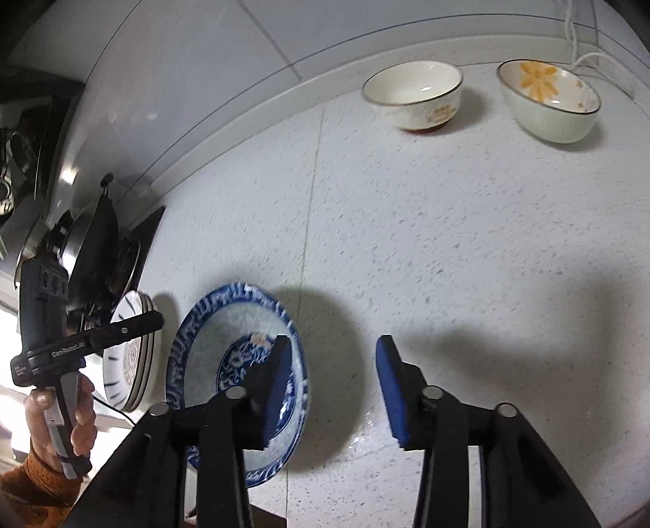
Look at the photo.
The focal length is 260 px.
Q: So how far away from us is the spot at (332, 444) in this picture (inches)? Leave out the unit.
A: 6.7
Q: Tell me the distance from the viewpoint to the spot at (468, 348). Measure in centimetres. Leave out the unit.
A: 16.0
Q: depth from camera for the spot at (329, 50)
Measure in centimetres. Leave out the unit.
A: 31.2
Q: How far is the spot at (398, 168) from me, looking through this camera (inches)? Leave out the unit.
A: 10.1
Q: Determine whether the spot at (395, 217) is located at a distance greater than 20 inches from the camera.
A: nope
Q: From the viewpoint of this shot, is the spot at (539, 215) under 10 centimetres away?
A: nope
